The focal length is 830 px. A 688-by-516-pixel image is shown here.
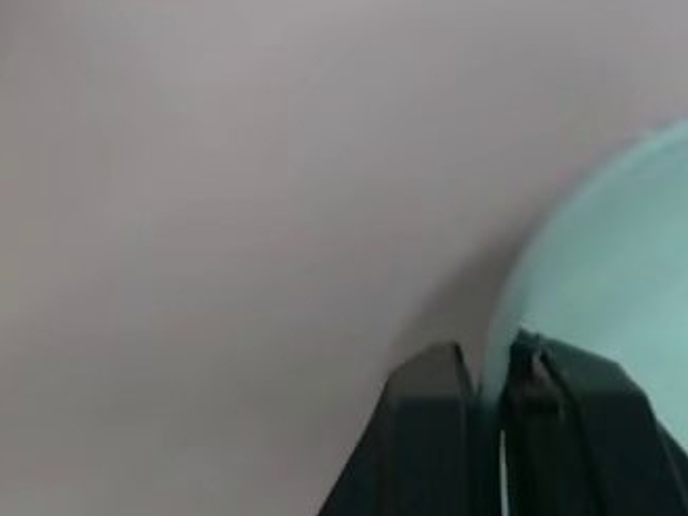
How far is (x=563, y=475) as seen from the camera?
6.7cm

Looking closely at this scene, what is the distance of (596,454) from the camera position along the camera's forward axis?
66mm

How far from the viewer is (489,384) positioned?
0.325ft

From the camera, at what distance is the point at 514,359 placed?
0.088 meters
